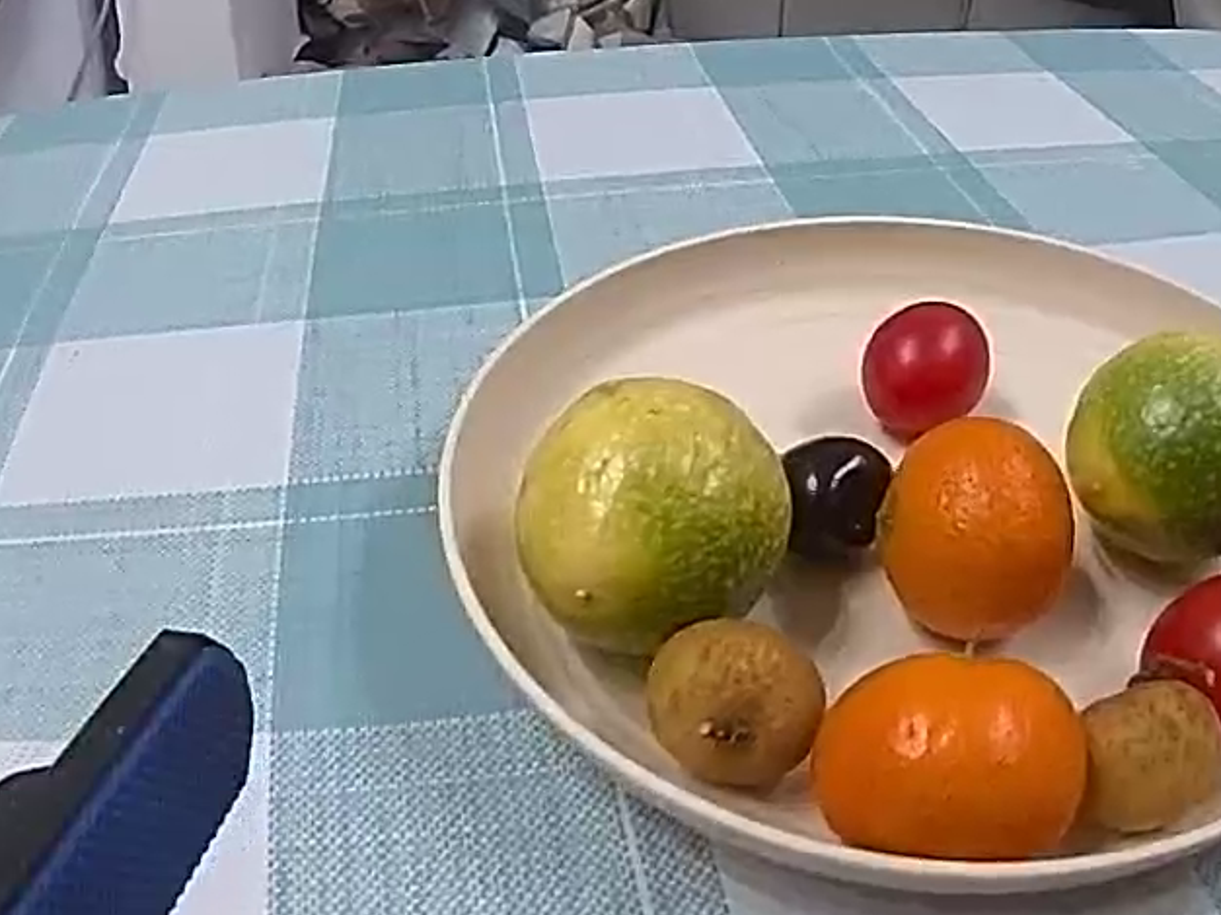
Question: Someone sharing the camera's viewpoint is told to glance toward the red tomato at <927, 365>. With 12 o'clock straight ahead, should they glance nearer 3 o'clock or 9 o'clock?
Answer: 3 o'clock

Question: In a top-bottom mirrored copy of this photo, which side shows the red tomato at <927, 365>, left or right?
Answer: right

